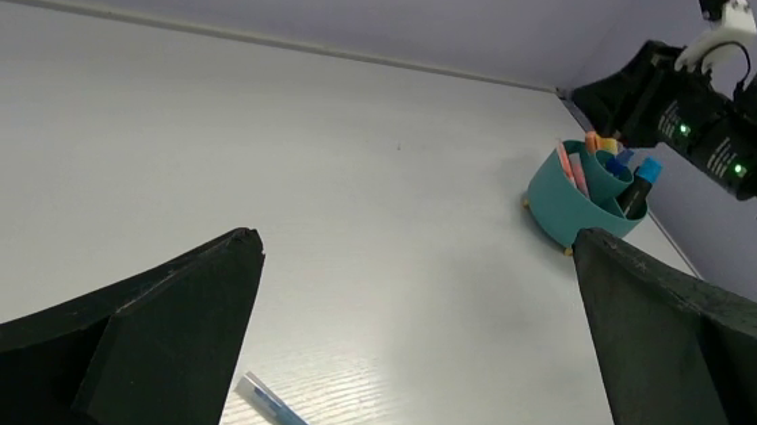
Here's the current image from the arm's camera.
In this image, the blue pen at (251, 387) sits on the gripper's left.
The depth at the blue pen at (251, 387) is 40.5cm.
